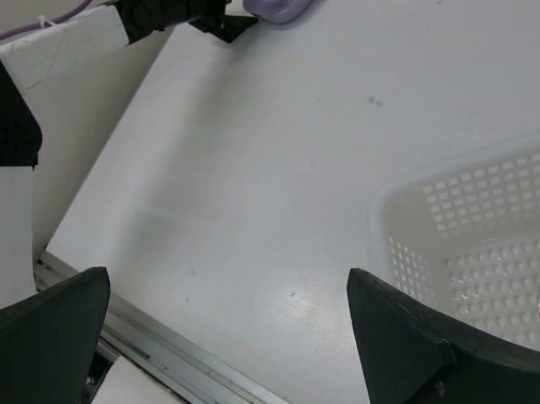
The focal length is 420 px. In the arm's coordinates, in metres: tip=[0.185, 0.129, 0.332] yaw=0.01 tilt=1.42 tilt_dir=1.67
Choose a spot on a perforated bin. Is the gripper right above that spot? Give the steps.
Perforated bin: pixel (466, 229)
Spot straight below the gripper: (423, 393)
Error right in the image ≈ 0.073 m
Error up in the image ≈ 0.138 m
Image right, in the arm's axes = (cos(yaw), sin(yaw)) = (cos(0.01), sin(0.01)) = (1.000, 0.010)
Image up, in the arm's axes = (-sin(yaw), cos(yaw)) = (-0.010, 1.000)
Move = error right · image right + error up · image up = 0.073 · (1.000, 0.010) + 0.138 · (-0.010, 1.000) = (0.072, 0.139) m
Target = tip + move = (0.185, 0.129) + (0.072, 0.139) = (0.257, 0.268) m
Distance to move = √(0.072² + 0.139²) = 0.157 m
Lined up (within 0.02 m)? 0.157 ≥ 0.02, so no
